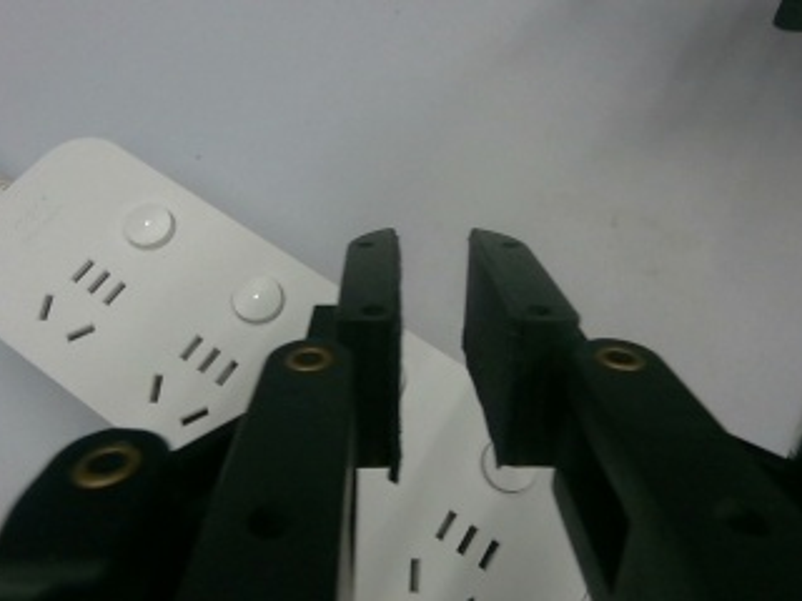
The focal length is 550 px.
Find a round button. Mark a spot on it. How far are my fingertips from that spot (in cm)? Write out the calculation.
Where the fingertips would meet: at (417, 277), depth ≈ 10.8 cm
Round button: at (149, 221), depth ≈ 16.7 cm
Forward = object depth - fingertip depth = 16.7 - 10.8 = 5.9 cm
Right of the fingertips ≈ -8.0 cm
Down from the fingertips ≈ -2.0 cm
Distance = √(forward² + right² + down²) = √(5.9² + (-8.0)² + (-2.0)²) = 10.1 cm
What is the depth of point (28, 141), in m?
0.214
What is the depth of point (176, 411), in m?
0.148
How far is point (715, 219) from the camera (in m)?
0.212
